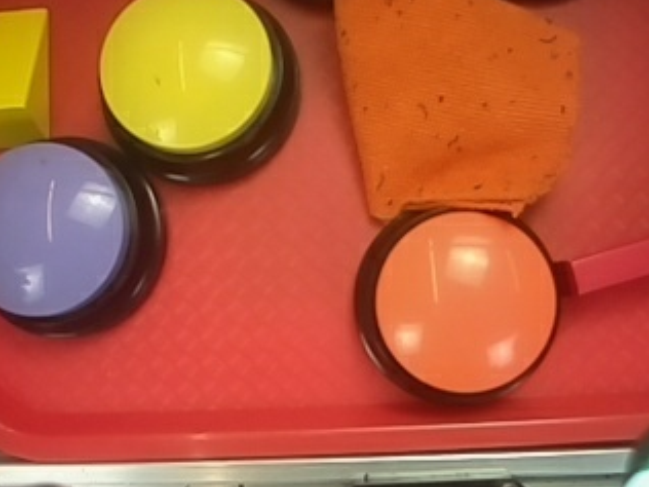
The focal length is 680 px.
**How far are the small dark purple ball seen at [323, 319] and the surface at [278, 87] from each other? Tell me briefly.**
There isn't a small dark purple ball in this view.

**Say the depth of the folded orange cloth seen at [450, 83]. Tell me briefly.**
27.0 centimetres or so.

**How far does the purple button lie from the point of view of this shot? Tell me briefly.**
The depth is 27.2 centimetres.

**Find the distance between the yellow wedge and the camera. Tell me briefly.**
Estimated at 29.8 centimetres.

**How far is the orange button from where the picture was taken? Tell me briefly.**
About 26.0 centimetres.

